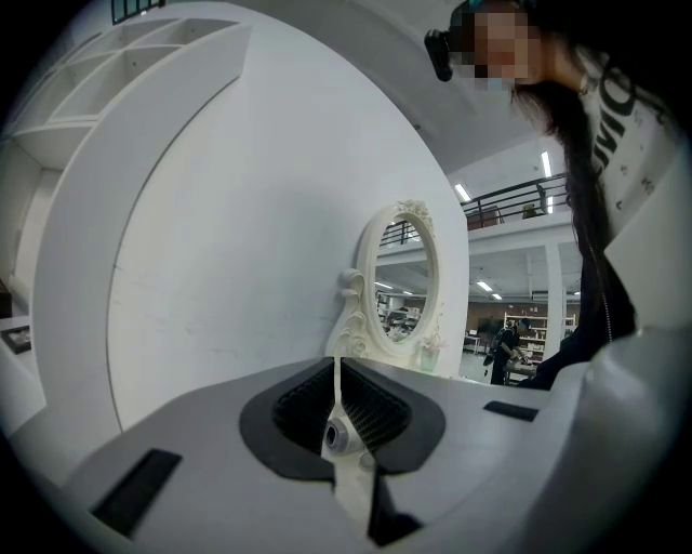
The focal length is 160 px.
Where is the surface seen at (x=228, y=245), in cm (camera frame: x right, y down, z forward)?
(-30.2, -8.2, 37.1)

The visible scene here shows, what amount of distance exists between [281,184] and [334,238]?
241 millimetres

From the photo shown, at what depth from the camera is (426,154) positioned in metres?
0.98

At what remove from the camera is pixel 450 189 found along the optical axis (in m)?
1.13

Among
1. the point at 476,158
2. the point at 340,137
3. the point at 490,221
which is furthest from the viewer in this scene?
the point at 476,158

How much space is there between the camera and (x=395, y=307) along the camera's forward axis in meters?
0.68

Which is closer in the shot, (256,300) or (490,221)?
(256,300)

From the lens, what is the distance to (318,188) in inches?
20.07

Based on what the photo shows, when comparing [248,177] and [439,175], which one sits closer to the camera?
[248,177]

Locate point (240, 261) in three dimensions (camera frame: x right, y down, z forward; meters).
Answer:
(-0.273, -0.040, 0.386)

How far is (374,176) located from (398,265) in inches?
16.19

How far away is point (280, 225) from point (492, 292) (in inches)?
274.22

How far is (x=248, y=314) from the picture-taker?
388 mm

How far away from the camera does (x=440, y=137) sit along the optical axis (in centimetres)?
302.5

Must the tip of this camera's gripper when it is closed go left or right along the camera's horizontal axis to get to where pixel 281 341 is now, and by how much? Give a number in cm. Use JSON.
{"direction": "left", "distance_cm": 18.5}

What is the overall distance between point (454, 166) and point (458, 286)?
14.653 feet

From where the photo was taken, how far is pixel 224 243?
0.36 meters

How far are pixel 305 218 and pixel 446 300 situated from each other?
87.6 centimetres

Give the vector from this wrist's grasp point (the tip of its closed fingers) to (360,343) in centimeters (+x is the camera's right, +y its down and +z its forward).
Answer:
(4.2, 15.6, 37.5)

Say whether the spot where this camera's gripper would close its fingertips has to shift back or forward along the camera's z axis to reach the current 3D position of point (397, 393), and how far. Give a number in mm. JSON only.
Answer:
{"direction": "back", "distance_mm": 47}

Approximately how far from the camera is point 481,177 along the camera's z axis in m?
3.29

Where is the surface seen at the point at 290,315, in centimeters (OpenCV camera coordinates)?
(-15.4, 11.1, 44.5)

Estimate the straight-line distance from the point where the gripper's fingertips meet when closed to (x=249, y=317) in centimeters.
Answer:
38.5

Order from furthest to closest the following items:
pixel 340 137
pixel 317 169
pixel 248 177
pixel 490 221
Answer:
pixel 490 221
pixel 340 137
pixel 317 169
pixel 248 177

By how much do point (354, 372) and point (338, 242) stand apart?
480 millimetres

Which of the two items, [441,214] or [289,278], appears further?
[441,214]

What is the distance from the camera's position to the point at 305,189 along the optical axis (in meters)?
0.49
